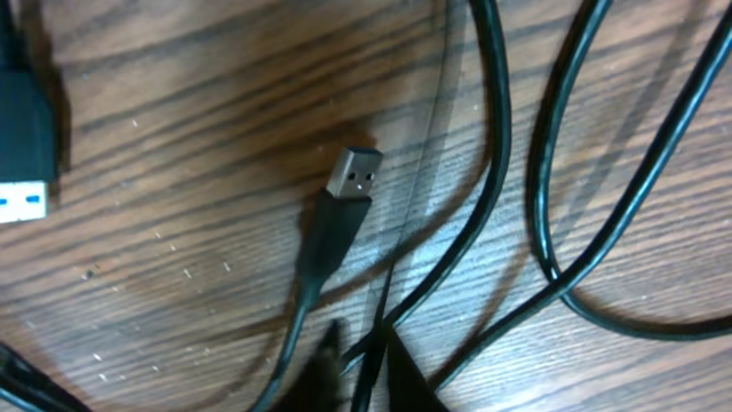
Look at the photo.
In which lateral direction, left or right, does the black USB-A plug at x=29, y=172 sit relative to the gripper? left
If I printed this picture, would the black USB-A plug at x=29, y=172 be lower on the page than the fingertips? no
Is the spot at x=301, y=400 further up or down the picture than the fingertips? down
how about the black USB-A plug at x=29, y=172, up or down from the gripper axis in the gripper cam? up
